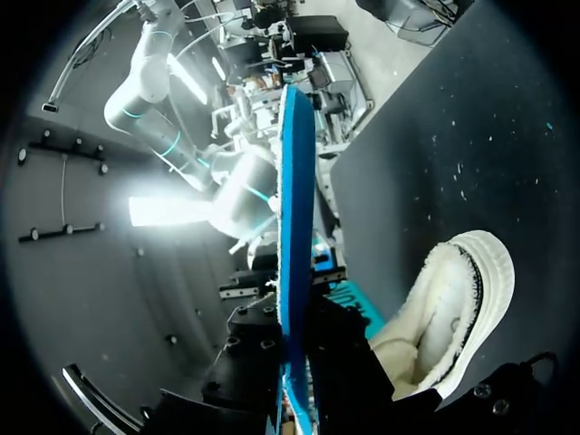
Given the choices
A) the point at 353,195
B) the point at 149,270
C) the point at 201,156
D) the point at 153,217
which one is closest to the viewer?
the point at 353,195

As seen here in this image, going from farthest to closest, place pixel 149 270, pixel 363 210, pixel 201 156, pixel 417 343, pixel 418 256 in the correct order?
pixel 149 270 → pixel 201 156 → pixel 363 210 → pixel 418 256 → pixel 417 343

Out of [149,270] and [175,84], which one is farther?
[175,84]

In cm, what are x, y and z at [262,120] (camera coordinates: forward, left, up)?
(352.4, 68.4, 212.6)

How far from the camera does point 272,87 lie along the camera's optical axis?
1.728 metres

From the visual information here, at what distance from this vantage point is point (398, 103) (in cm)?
16.2

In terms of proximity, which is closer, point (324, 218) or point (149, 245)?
point (324, 218)

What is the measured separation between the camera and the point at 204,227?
384.1 centimetres

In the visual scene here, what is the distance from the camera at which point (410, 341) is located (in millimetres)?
142

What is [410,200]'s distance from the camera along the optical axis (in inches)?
7.89

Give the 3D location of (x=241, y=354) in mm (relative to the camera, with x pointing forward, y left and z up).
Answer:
(61, 21, -52)

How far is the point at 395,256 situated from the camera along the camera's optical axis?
0.275 meters

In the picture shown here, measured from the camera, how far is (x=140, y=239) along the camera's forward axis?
6.502ft

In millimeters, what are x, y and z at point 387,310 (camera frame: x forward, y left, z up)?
(333, -189, -180)

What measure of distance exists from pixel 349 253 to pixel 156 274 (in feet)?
8.998

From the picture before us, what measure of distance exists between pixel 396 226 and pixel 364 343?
22.9 centimetres

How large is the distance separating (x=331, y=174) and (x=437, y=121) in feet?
1.711

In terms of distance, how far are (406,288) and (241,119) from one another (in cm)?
137.2

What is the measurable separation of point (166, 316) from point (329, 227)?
2.625 m

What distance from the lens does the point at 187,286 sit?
9.192 feet

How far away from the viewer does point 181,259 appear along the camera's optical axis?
2849 mm

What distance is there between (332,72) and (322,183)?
111.8 cm
